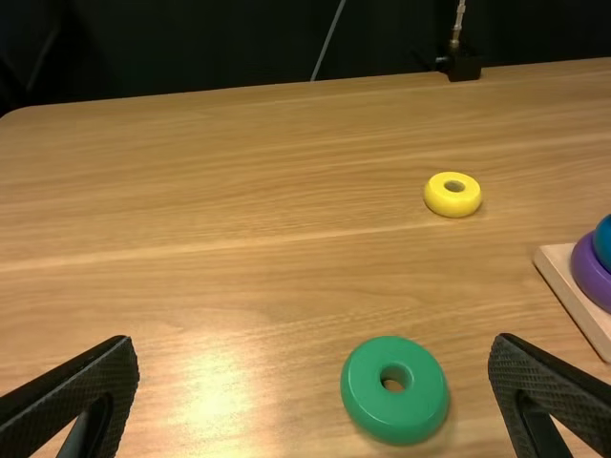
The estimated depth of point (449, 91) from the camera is 52.7 centimetres.
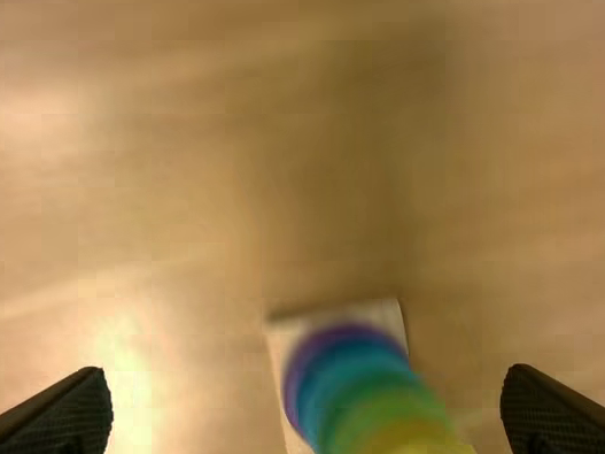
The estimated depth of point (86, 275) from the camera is 26.5 centimetres.
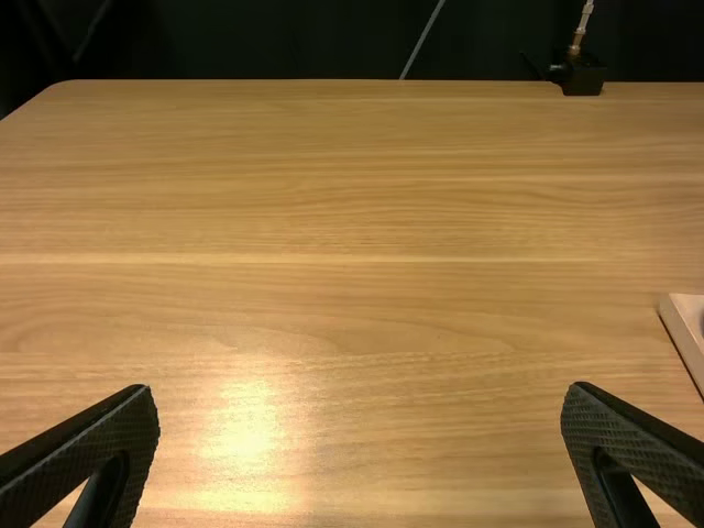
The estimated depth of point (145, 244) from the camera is 32.5 centimetres.
